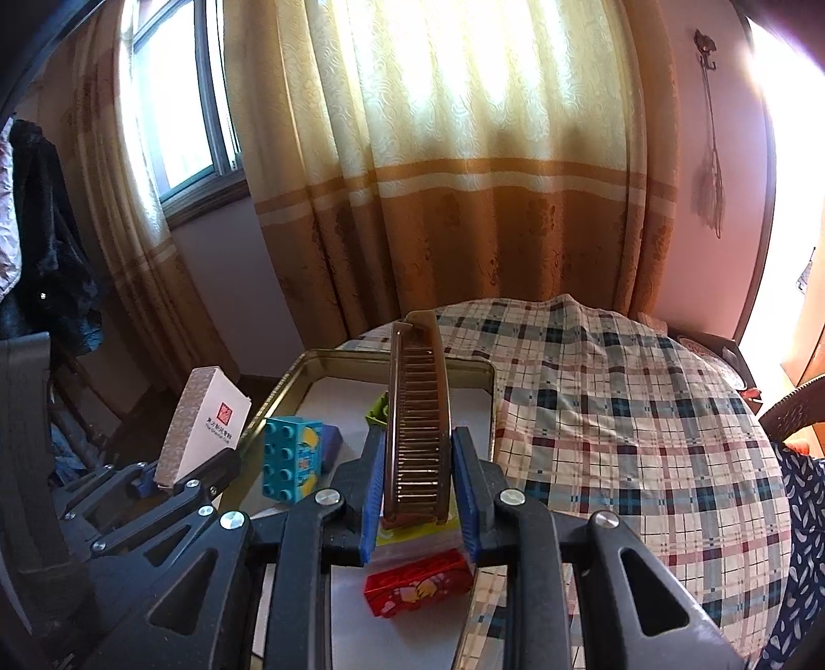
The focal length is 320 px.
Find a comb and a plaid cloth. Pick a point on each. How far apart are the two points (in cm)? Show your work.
Comb: pixel (416, 459), depth ≈ 11.3 cm
Plaid cloth: pixel (611, 417), depth ≈ 25.8 cm
Difference across the image ≈ 18.9 cm
Depth difference = 25.8 - 11.3 = 14.5 cm
Straight-line distance = √(difference across the image² + depth difference²) = √(18.9² + 14.5²) = 23.8 cm
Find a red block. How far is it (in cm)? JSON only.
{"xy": [408, 587], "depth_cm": 14.3}
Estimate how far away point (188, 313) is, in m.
0.992
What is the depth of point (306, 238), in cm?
65.0
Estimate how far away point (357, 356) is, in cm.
31.5
